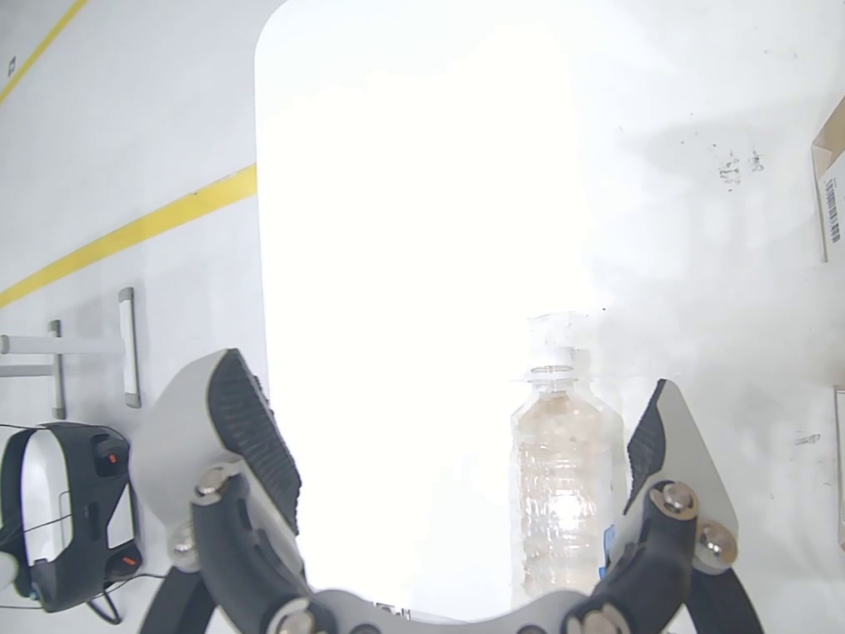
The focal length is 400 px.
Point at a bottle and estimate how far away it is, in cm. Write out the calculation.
Location: (561, 474)
Opposite edges: (513, 476), (611, 476)
Apparent size = 611 − 513 = 98 px
Real size ≈ 6.8 cm
Depth = focal length × real size ÷ apparent size = 400 × 6.8 ÷ 98 = 27.8 cm
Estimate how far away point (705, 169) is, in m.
0.24
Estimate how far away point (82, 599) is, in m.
1.37
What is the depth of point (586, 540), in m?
0.28
